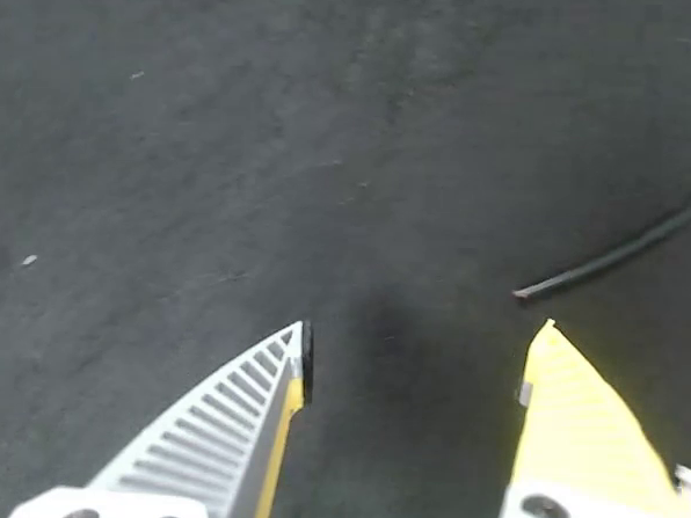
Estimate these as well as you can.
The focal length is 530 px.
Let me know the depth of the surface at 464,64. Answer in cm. 16.5 centimetres
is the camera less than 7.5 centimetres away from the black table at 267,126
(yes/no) No
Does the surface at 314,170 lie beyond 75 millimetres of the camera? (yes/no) Yes
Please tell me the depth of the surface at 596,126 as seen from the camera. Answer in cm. 16.6 centimetres
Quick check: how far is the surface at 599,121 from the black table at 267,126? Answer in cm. 10.3 centimetres
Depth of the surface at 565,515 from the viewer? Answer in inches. 2.8 inches
